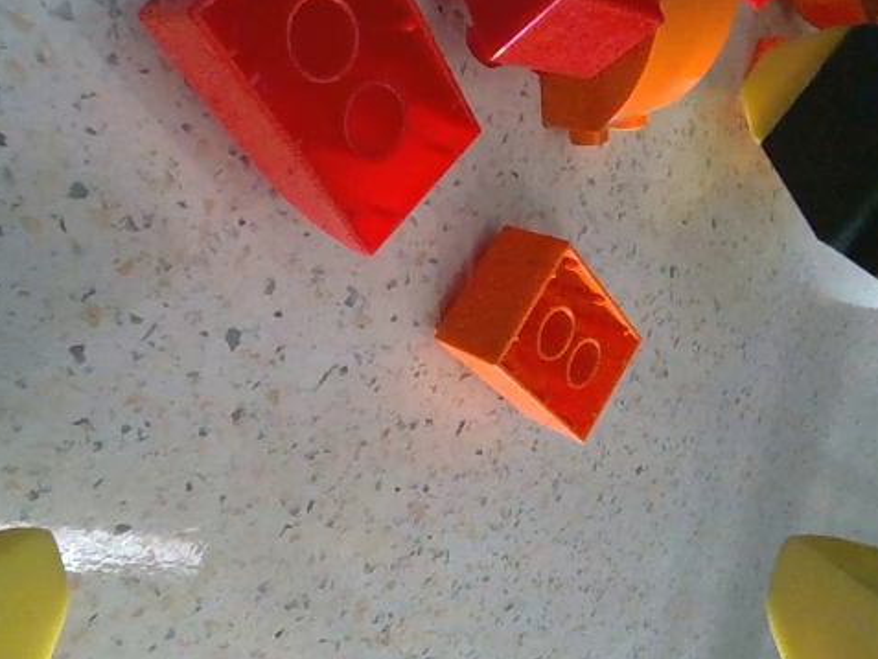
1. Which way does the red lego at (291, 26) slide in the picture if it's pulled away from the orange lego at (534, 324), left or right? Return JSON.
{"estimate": "left"}
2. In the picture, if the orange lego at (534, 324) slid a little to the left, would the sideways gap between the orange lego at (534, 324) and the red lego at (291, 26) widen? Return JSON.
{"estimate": "no"}
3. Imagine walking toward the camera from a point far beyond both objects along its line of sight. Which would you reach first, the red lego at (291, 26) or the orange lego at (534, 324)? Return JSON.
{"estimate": "the orange lego"}
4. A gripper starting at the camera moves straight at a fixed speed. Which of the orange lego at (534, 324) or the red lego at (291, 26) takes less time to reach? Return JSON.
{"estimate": "the red lego"}
